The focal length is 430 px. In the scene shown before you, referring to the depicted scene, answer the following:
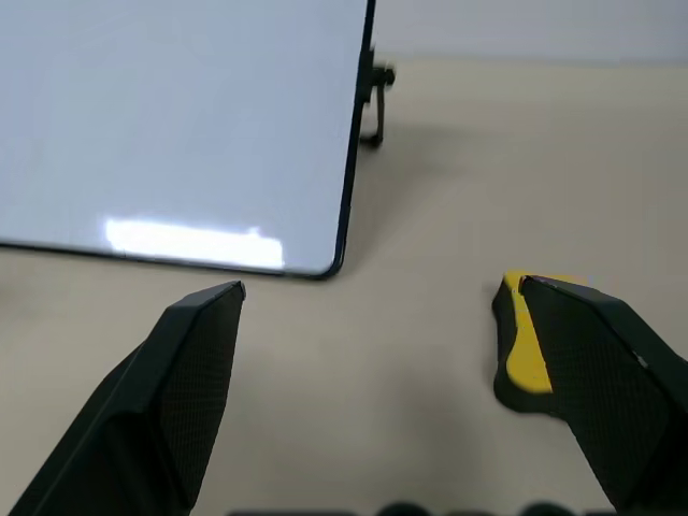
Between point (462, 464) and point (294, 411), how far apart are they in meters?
0.065

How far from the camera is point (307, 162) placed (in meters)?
0.234

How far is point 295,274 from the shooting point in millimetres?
223

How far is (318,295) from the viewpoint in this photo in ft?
0.708

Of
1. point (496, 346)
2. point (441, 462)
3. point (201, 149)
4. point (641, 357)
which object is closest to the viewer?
point (641, 357)

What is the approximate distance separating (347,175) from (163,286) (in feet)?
0.372

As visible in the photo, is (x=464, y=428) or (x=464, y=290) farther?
(x=464, y=290)

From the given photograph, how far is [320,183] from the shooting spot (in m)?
0.231

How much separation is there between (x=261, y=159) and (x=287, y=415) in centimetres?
13.9

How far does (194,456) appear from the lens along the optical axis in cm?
7.2

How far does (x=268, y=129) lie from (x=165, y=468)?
0.205 metres

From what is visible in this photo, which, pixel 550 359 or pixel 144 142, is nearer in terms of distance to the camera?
pixel 550 359

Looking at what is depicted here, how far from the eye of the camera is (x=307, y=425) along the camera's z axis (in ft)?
0.525

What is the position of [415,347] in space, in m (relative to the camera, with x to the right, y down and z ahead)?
(0.035, 0.041, 0.191)

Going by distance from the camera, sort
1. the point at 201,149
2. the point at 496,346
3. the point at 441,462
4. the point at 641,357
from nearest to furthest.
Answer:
the point at 641,357
the point at 441,462
the point at 496,346
the point at 201,149

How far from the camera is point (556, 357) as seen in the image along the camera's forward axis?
88 mm

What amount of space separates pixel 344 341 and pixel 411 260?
0.065 meters

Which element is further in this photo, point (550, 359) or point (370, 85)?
point (370, 85)

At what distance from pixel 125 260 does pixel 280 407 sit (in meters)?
0.131

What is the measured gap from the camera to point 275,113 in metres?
0.241

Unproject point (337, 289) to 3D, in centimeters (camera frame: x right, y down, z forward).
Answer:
(-0.1, 1.7, 21.8)

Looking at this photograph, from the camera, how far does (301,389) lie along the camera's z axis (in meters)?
0.173

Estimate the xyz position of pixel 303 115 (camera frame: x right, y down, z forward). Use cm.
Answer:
(-2.0, -8.0, 23.9)
